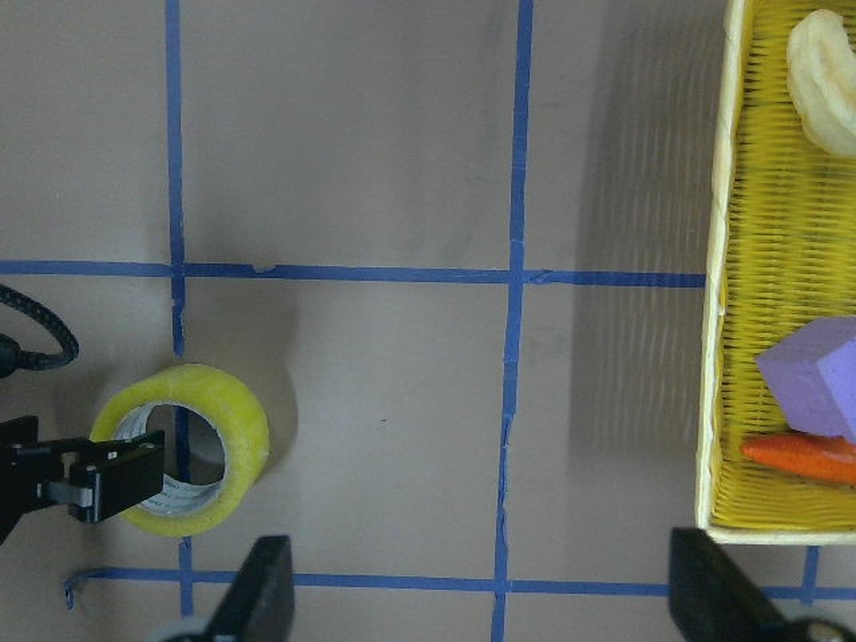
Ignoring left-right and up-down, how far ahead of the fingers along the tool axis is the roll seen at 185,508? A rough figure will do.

26 centimeters

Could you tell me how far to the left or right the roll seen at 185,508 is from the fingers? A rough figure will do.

Left by 18 centimeters

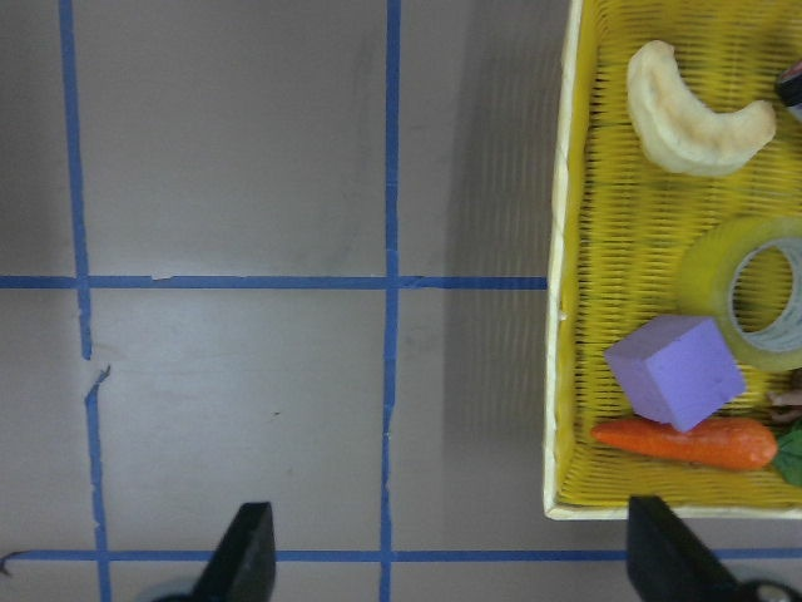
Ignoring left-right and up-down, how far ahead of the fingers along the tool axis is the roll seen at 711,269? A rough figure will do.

27 centimeters

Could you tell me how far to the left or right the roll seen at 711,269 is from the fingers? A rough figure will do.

Right by 21 centimeters

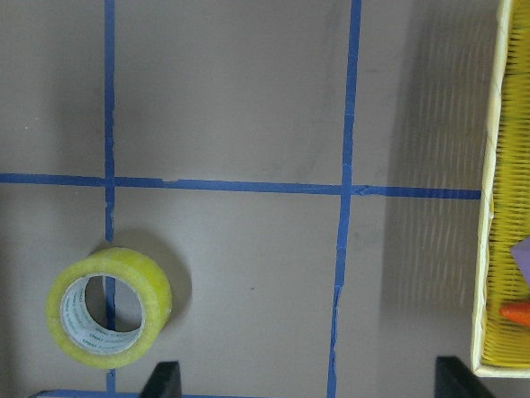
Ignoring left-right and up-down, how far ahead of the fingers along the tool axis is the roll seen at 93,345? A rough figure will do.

25 centimeters

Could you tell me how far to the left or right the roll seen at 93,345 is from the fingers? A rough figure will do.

Left by 19 centimeters

